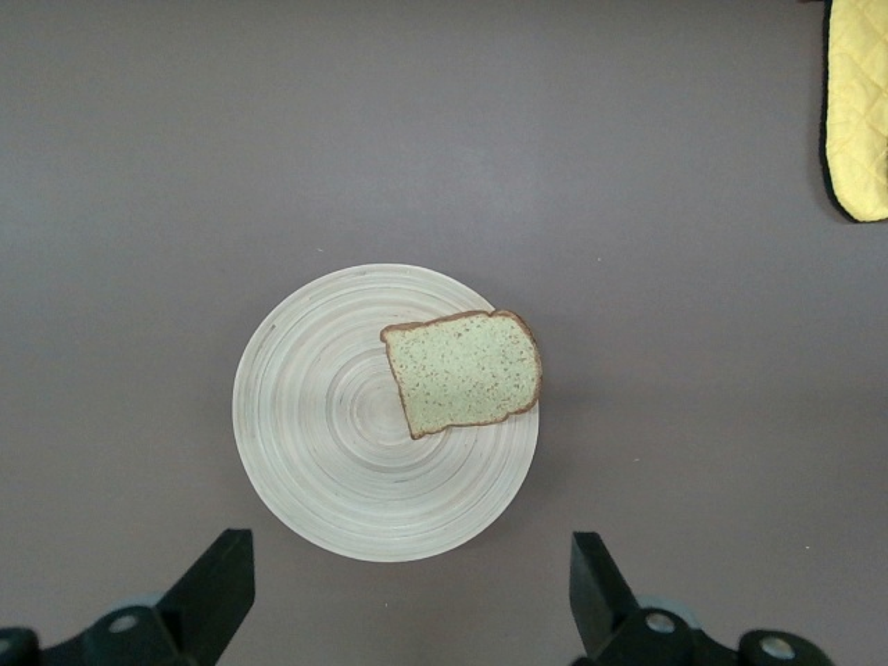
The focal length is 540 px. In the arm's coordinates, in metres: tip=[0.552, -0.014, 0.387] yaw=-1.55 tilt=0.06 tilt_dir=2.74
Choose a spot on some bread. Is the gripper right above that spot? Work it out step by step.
Bread: pixel (466, 368)
Spot straight below the gripper: (446, 352)
Error right in the image ≈ 0.020 m
Error up in the image ≈ -0.015 m
Image right, in the arm's axes = (cos(yaw), sin(yaw)) = (cos(-1.55), sin(-1.55)) = (0.021, -1.000)
Image up, in the arm's axes = (-sin(yaw), cos(yaw)) = (1.000, 0.021)
Move = error right × image right + error up × image up = 0.020 × (0.021, -1.000) + (-0.015) × (1.000, 0.021) = (-0.015, -0.020) m
New position = tip + move = (0.552, -0.014) + (-0.015, -0.020) = (0.537, -0.034) m
Length of the move = √((-0.015)² + (-0.020)²) = 0.025 m
Lined up (within 0.02 m)? 0.025 ≥ 0.02, so no
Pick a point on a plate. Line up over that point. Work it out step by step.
Plate: pixel (335, 464)
Spot straight below the gripper: (446, 352)
Error right in the image ≈ -0.119 m
Error up in the image ≈ -0.121 m
Image right, in the arm's axes = (cos(yaw), sin(yaw)) = (cos(-1.55), sin(-1.55)) = (0.021, -1.000)
Image up, in the arm's axes = (-sin(yaw), cos(yaw)) = (1.000, 0.021)
Move = error right × image right + error up × image up = -0.119 × (0.021, -1.000) + (-0.121) × (1.000, 0.021) = (-0.123, 0.116) m
New position = tip + move = (0.552, -0.014) + (-0.123, 0.116) = (0.429, 0.102) m
Length of the move = √((-0.123)² + 0.116²) = 0.169 m
Lined up already (within 0.02 m)? 0.169 ≥ 0.02, so no
